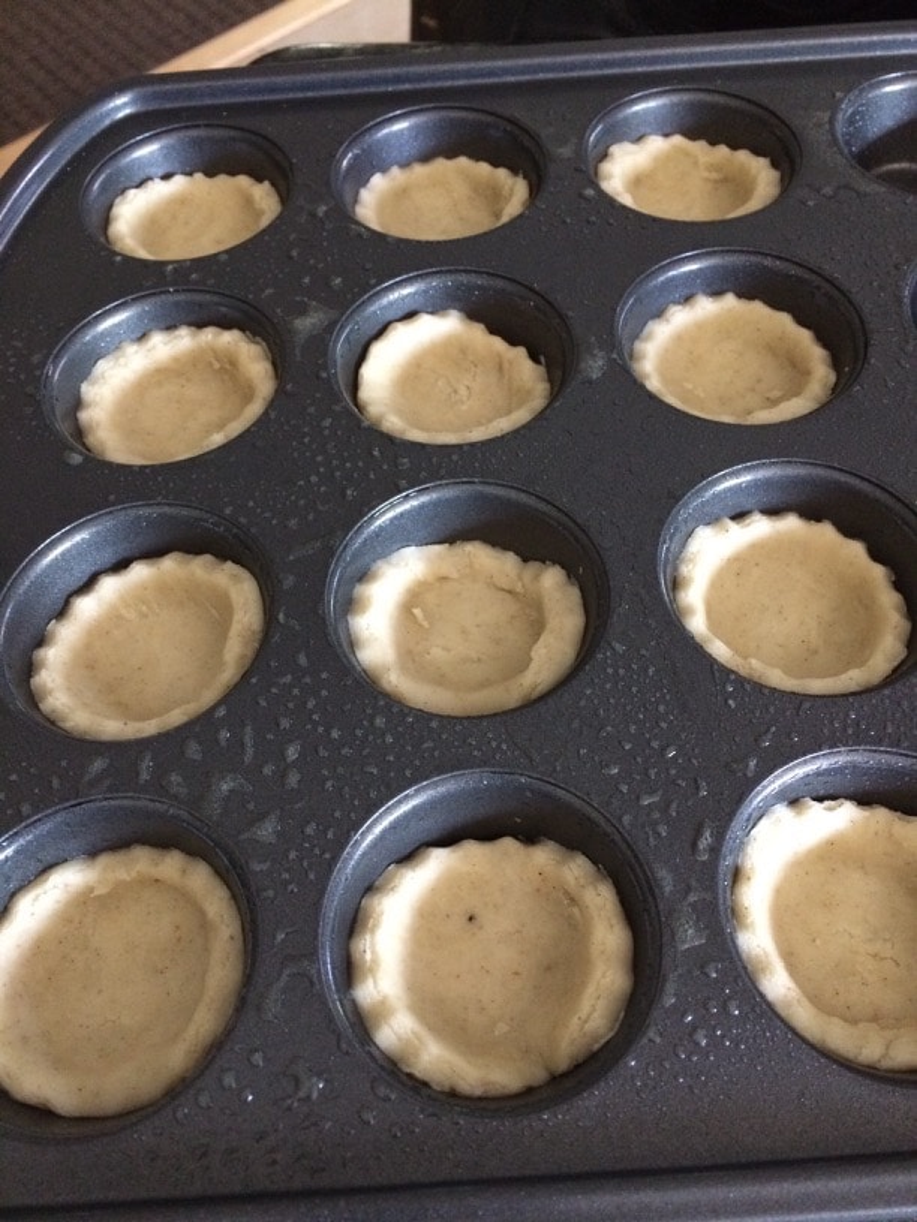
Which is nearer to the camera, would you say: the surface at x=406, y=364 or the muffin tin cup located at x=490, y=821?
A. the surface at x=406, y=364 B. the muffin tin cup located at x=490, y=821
B. the muffin tin cup located at x=490, y=821
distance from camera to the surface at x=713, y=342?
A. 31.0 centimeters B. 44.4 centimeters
A. 31.0 centimeters
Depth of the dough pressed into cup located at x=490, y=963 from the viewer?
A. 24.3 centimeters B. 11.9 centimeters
A. 24.3 centimeters
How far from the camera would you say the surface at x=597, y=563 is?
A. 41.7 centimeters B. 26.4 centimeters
B. 26.4 centimeters
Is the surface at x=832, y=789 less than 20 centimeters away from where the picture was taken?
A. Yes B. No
B. No
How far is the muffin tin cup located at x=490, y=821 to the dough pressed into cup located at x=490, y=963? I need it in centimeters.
2.1 centimeters
